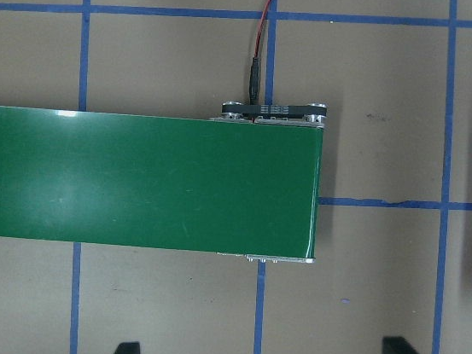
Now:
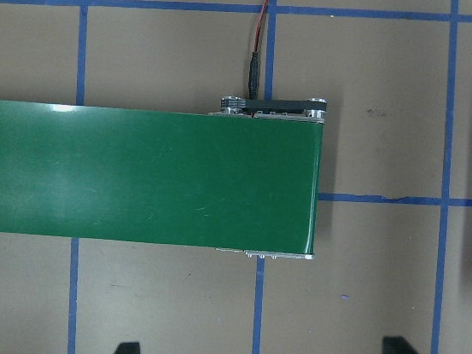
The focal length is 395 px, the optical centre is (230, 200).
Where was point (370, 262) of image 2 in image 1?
[371, 266]
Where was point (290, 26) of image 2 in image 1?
[290, 32]
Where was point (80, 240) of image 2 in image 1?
[83, 244]
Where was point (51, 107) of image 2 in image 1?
[54, 112]
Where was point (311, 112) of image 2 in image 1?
[312, 117]
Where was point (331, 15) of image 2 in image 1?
[331, 21]
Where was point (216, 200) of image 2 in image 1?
[217, 204]
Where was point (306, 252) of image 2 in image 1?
[307, 256]
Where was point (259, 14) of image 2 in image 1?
[259, 21]
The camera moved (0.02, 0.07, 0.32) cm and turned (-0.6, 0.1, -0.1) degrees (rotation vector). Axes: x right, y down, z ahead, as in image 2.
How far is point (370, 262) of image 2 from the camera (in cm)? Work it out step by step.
Same point in image 1: (371, 266)
Lens distortion: small
With the camera's turn undone = (371, 266) rotated by (0.6, -0.1, 0.1) degrees = (370, 262)
Disparity in x = 370 - 370 = 0 px, too small to triangulate
Depth by eye: about 52.2 cm
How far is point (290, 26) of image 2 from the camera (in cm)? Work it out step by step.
Same point in image 1: (290, 32)
Lens distortion: small
With the camera's turn undone = (290, 32) rotated by (0.6, -0.1, 0.1) degrees = (290, 27)
Disparity in y = 27 - 26 = 1 px, too small to triangulate
Depth by eye: about 50.6 cm
